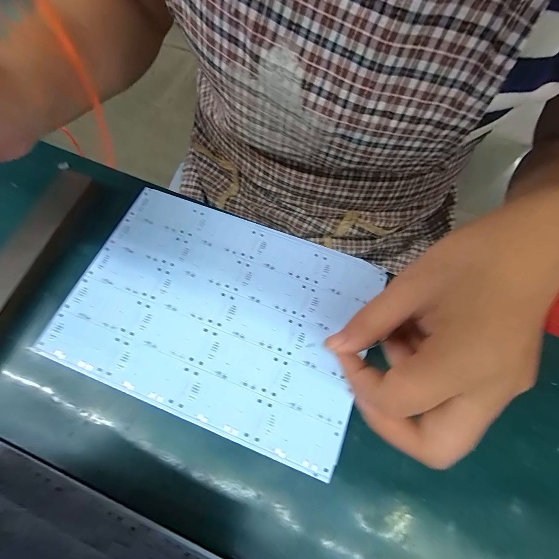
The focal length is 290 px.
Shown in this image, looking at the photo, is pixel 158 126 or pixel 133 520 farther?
pixel 158 126

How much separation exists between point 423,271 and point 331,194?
6.28 inches

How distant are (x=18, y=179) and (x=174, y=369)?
10.47 inches

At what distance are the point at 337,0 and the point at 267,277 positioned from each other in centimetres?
17.7

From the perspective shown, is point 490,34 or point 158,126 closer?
point 490,34

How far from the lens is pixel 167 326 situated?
0.230m

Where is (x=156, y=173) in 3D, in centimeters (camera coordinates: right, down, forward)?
(-48.3, -41.9, 113.8)

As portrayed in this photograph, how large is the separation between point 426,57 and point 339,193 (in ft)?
0.459

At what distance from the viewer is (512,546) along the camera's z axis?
0.200 metres

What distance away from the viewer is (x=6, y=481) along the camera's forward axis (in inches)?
7.83

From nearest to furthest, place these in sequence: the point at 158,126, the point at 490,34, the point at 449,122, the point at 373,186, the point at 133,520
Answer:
the point at 490,34, the point at 449,122, the point at 133,520, the point at 373,186, the point at 158,126

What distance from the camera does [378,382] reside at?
13.9 centimetres

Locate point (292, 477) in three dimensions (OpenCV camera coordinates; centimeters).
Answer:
(1.0, 14.3, 20.9)

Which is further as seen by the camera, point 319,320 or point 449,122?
point 319,320

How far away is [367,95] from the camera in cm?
16.6

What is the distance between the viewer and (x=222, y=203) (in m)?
0.351

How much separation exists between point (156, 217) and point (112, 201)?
0.237 feet

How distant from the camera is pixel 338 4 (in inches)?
5.92

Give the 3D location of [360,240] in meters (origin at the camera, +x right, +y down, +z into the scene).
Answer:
(0.096, -0.047, 0.345)

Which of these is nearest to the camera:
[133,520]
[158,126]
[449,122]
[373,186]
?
[449,122]

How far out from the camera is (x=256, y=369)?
22.1 cm

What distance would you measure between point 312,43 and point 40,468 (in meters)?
0.336

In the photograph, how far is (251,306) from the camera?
238 mm
